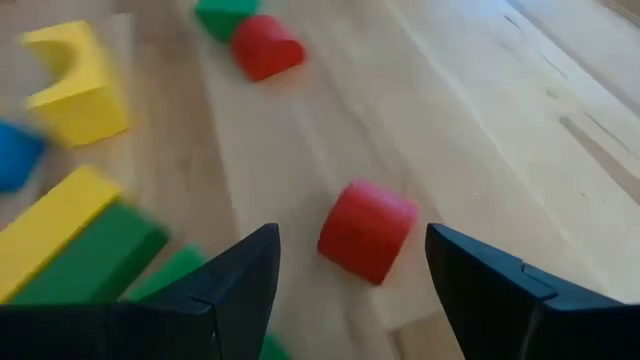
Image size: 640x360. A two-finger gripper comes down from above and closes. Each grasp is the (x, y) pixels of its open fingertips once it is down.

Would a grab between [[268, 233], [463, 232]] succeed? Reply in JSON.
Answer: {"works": true}

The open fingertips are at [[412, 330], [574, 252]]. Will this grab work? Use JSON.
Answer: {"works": false, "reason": "misses"}

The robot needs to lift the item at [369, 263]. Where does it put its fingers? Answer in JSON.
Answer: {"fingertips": [[312, 204], [425, 265]]}

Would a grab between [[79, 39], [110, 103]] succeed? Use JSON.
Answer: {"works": false, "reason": "finger_hits_object"}

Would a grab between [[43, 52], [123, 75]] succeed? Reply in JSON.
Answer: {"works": false, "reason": "finger_hits_object"}

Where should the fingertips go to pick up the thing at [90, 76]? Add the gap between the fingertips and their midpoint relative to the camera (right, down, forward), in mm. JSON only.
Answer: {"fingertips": [[30, 77], [149, 110]], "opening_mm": 80, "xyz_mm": [-130, -48, 176]}

